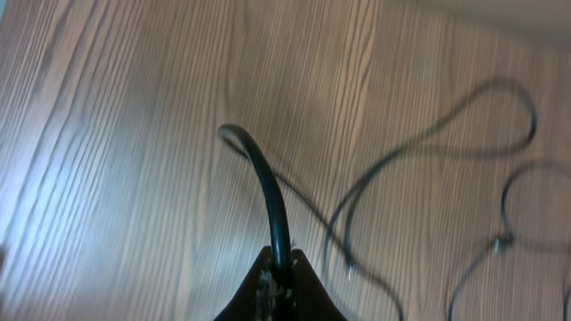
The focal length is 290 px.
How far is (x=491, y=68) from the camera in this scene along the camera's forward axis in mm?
408

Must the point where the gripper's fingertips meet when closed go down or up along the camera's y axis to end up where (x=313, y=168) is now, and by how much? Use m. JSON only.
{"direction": "up", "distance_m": 0.025}

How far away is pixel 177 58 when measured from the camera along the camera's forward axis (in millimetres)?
347

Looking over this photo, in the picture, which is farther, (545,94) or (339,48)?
(545,94)

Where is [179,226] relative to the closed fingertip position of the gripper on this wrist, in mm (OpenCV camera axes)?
(-122, 41, 236)

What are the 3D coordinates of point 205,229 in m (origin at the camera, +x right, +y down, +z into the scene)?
(-0.094, 0.079, 0.335)

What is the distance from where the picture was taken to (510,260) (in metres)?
0.389

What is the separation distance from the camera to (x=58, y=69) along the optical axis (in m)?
0.327

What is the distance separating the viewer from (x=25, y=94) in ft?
1.049

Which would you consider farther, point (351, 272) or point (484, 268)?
point (484, 268)

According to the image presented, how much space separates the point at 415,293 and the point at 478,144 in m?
0.219

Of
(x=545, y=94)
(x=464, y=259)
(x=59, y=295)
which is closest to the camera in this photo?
(x=59, y=295)

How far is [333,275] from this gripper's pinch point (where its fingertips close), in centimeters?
28.4

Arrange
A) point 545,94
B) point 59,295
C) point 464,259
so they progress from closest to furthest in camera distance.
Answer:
point 59,295 < point 464,259 < point 545,94

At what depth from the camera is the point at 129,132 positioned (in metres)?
0.332

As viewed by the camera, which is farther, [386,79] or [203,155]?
[386,79]

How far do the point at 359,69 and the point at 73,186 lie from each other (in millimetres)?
368

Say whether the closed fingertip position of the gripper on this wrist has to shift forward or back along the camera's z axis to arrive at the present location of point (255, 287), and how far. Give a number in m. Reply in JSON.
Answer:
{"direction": "back", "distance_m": 0.028}

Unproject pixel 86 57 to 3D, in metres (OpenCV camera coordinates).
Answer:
(-0.232, -0.120, 0.332)

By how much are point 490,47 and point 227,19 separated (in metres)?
0.370

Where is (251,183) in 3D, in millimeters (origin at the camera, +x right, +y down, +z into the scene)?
(-42, 26, 347)

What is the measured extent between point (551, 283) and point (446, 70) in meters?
0.325

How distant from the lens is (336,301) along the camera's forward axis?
35.0cm

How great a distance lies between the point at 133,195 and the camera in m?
0.327

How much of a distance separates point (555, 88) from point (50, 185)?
2.215 ft

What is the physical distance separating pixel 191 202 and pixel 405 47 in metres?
0.343

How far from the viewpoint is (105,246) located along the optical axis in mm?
318
